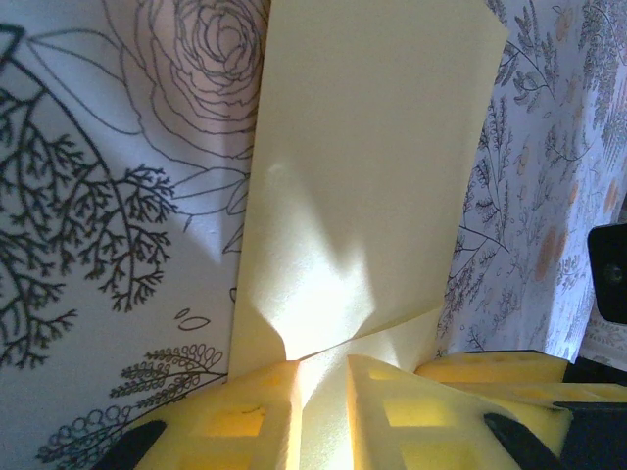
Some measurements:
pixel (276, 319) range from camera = 86 mm
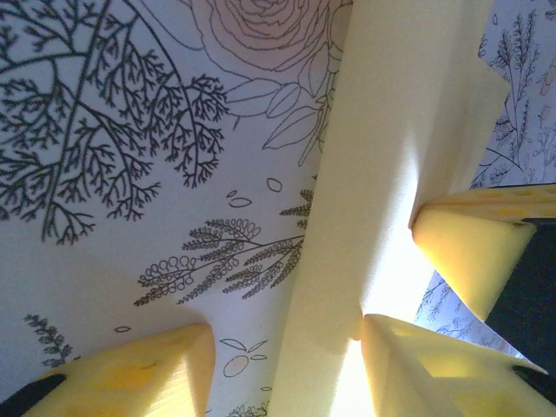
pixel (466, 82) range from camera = 120 mm
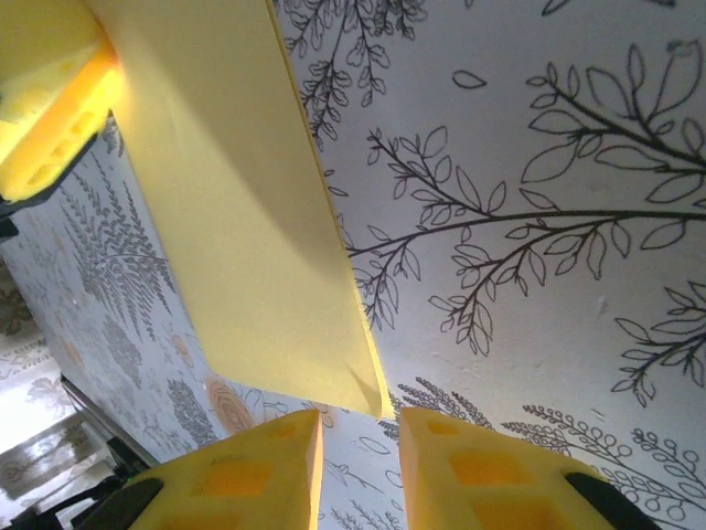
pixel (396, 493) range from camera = 127 mm
